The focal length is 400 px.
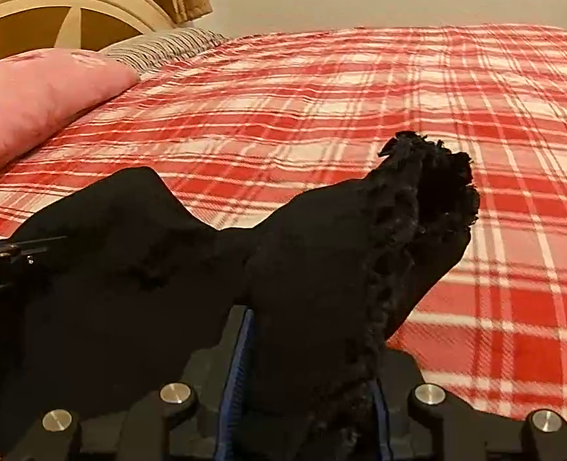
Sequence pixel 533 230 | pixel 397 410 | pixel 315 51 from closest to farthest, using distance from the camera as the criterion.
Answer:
pixel 397 410 < pixel 533 230 < pixel 315 51

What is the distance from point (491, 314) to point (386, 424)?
0.194 m

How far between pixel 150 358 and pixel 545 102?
2.064ft

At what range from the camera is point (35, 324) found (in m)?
0.182

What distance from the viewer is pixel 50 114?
0.738 m

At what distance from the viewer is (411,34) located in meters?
1.135

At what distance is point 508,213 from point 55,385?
1.168ft

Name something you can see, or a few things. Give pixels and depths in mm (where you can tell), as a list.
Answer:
- striped pillow (164, 47): 1234 mm
- rolled pink blanket (9, 118): 630 mm
- frilly lace hem (416, 215)

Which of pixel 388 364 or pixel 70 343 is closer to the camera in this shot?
pixel 388 364

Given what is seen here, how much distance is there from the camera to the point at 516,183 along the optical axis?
1.145ft

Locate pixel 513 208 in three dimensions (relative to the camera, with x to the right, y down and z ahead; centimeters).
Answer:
(20.6, -1.8, 31.6)

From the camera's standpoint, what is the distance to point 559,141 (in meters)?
0.407

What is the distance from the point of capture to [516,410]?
0.577ft

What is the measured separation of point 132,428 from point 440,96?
2.048 ft

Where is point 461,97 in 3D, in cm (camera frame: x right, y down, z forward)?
(27.5, -20.3, 54.8)

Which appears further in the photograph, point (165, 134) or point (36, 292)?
point (165, 134)

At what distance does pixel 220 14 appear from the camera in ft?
6.265

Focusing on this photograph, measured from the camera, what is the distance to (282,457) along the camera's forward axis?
8.0 cm
